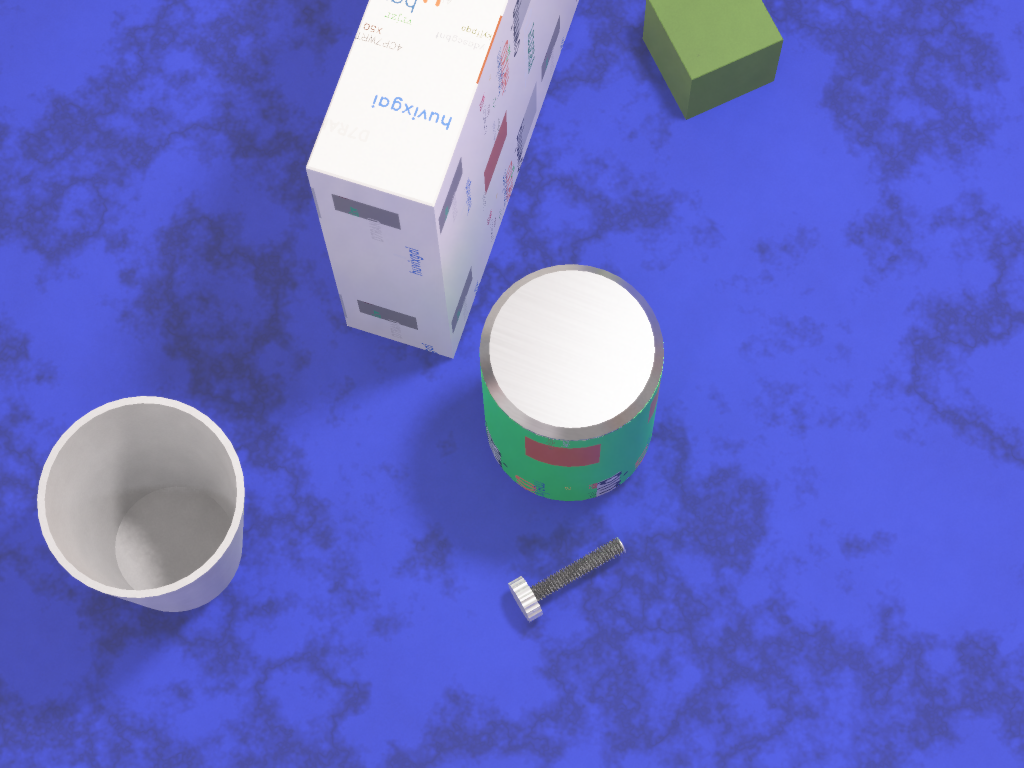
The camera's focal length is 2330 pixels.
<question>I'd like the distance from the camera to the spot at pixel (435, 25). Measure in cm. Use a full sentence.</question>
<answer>From where the picture was taken, the spot at pixel (435, 25) is about 88.3 cm away.</answer>
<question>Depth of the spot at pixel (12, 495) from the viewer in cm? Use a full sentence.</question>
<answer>The distance between the lens and the spot at pixel (12, 495) is 103.0 cm.</answer>
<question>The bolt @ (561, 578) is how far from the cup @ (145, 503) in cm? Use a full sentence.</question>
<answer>The distance separating the cup @ (145, 503) and the bolt @ (561, 578) is roughly 18.6 cm.</answer>
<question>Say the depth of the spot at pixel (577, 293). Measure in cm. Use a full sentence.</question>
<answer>Seen from the camera, the spot at pixel (577, 293) lies at a depth of 93.7 cm.</answer>
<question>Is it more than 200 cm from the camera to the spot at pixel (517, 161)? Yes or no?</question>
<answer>No.</answer>
